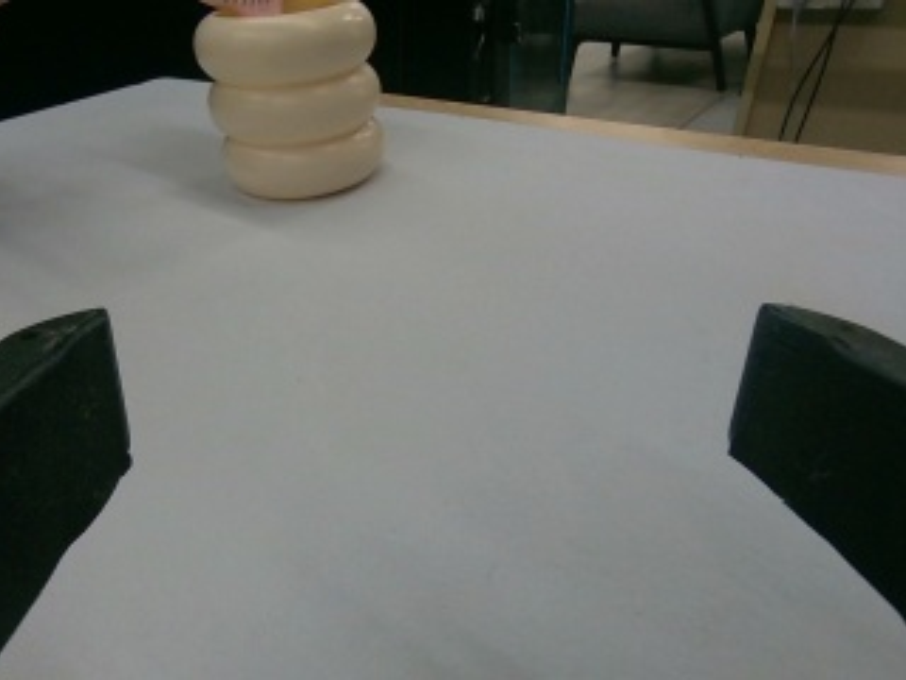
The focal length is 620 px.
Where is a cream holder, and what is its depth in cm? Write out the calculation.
Position in the image: (295, 92)
Endpoints: (210, 109), (376, 94)
Size in the image = √((376 − 210)² + (109 − 94)²) = 167 px
Physical size ≈ 9.6 cm
Distance = focal length × physical size ÷ size in the image = 620 × 9.6 ÷ 167 = 35.6 cm
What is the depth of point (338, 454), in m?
0.195
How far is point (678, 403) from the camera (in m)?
0.201
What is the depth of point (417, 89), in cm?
150.8
